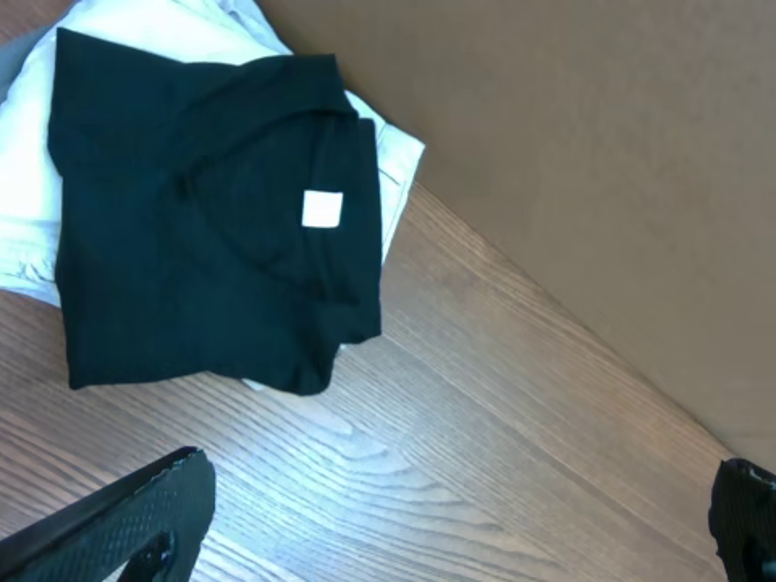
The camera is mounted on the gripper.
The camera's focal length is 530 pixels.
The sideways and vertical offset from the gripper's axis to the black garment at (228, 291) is 163 mm left and 85 mm down.
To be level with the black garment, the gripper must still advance 251 mm.
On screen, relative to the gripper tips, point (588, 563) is lower.
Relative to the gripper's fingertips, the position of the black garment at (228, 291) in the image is higher.
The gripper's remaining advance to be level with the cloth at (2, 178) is 256 mm.
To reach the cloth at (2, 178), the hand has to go left.
